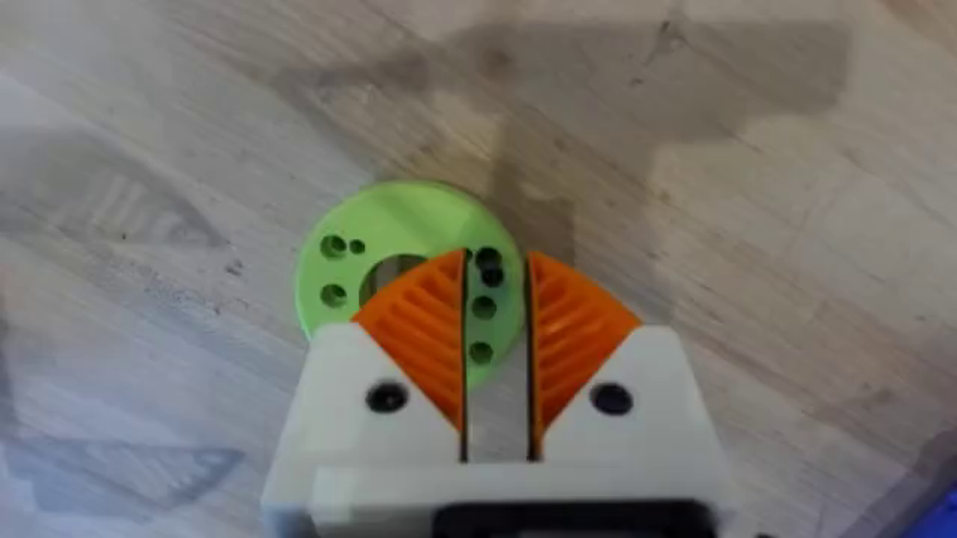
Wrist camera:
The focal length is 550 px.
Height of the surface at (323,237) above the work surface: 2.1 cm.
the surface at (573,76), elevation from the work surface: 0.0 cm.
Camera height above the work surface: 21.2 cm.
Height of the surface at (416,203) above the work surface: 1.9 cm.
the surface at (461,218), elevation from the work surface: 1.9 cm.
